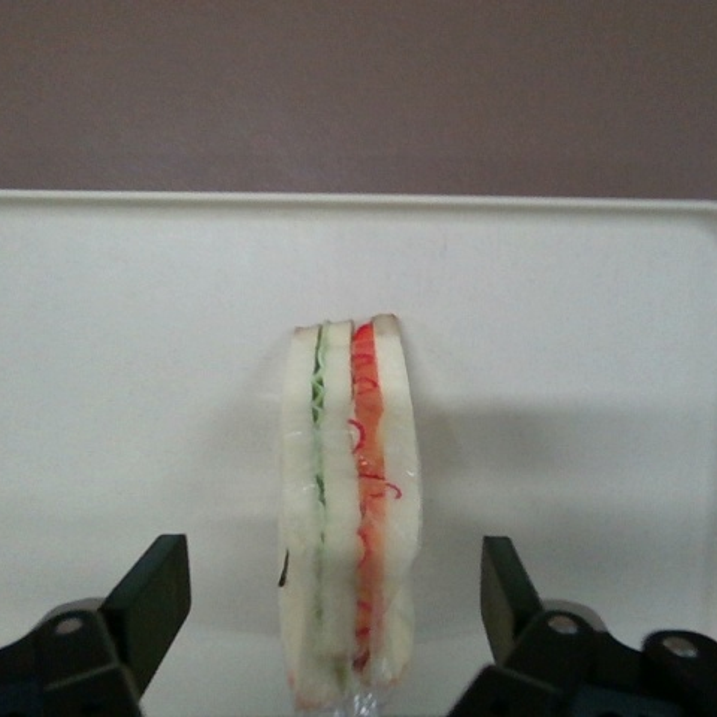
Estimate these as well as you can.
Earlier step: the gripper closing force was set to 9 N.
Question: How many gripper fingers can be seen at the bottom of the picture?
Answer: Two

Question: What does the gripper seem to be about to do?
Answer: Pick up the wrapped food

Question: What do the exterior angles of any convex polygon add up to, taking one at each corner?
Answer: They always add up to 360 degrees.

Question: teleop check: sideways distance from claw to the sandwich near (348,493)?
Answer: right 1 millimeter

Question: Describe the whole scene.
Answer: A sandwich in clear plastic wrap rests on a plain white tray-like surface, with green and red-orange fillings showing between layers of white bread. Two black gripper fingers reach in from the bottom corners. Beyond the white surface's edge is a plain brownish area.

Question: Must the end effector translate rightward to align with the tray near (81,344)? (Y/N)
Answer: N

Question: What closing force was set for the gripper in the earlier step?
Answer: 9 N

